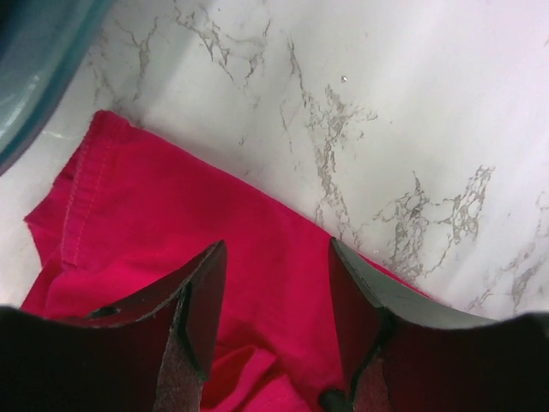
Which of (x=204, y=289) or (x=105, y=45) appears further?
(x=105, y=45)

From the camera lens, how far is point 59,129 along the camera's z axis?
0.496 ft

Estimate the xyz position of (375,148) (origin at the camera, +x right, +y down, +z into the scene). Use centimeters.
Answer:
(5.3, -3.3, 18.7)

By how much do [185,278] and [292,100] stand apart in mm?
109

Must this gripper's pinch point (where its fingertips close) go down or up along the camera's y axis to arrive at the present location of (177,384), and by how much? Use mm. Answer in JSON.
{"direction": "down", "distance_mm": 24}

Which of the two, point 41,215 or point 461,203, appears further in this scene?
point 461,203

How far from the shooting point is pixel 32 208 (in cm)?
15.7

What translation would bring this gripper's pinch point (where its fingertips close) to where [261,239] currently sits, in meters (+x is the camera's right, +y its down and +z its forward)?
(-0.008, -0.002, 0.027)

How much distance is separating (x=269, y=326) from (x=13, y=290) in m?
0.131

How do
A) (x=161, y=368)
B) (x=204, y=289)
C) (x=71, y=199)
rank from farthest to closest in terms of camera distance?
(x=71, y=199) > (x=204, y=289) > (x=161, y=368)

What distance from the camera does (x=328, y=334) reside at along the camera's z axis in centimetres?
19.7

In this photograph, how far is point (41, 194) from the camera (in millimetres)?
156

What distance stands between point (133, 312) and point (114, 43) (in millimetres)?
128

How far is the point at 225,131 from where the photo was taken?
167 millimetres

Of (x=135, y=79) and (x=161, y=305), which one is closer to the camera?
(x=161, y=305)

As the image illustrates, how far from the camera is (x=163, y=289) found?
90mm

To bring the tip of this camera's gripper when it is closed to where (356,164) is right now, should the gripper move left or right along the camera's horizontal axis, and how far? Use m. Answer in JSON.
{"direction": "right", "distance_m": 0.044}

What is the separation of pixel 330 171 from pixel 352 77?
0.050m

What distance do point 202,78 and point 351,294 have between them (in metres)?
0.119

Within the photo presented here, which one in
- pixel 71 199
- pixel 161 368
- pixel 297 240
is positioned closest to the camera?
pixel 161 368

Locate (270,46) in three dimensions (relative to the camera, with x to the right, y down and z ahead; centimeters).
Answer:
(-0.4, -7.8, 16.2)

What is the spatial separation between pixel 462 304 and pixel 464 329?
0.222 meters

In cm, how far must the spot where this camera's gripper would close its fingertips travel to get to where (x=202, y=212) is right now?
4.2

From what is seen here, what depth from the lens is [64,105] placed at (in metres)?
0.149

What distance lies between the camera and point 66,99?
14.8 cm

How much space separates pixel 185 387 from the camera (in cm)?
8.6

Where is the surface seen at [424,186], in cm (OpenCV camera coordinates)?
(8.6, -1.2, 20.0)
